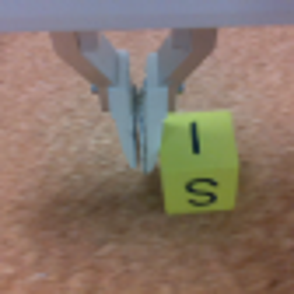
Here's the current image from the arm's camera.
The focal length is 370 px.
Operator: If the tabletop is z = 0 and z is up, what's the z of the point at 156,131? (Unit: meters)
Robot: 0.034
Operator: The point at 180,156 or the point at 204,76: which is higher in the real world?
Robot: point at 180,156
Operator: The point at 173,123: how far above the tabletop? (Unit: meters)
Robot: 0.036
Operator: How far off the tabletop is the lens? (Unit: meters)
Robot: 0.163
